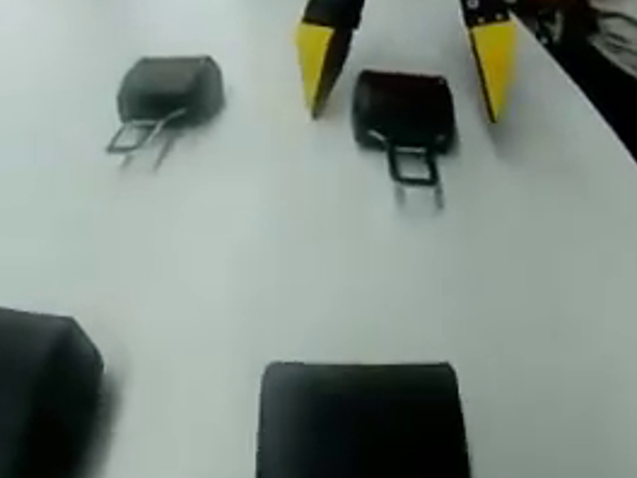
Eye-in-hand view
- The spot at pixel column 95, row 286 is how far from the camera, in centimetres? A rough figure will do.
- about 18 centimetres
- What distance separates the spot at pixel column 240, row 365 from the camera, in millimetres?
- about 160 millimetres
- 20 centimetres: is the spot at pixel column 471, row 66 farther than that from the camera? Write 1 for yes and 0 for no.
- 1
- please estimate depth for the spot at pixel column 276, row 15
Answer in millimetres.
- about 412 millimetres
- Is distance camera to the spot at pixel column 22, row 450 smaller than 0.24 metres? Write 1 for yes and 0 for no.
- 1
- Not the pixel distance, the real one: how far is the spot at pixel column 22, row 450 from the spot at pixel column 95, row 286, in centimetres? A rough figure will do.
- about 8 centimetres
